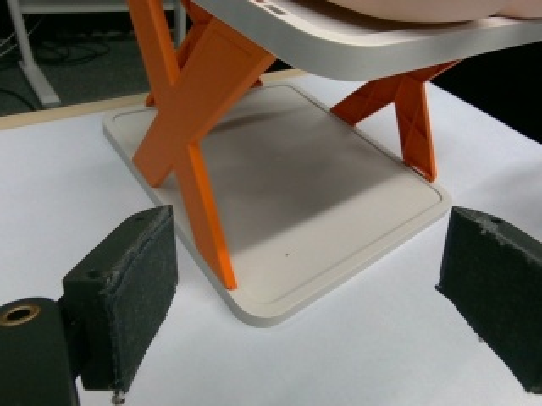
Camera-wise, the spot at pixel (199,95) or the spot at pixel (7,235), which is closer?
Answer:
The spot at pixel (199,95).
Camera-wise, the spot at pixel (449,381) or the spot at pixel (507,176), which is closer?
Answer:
The spot at pixel (449,381).
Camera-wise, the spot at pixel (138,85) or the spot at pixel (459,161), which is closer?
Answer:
The spot at pixel (459,161).
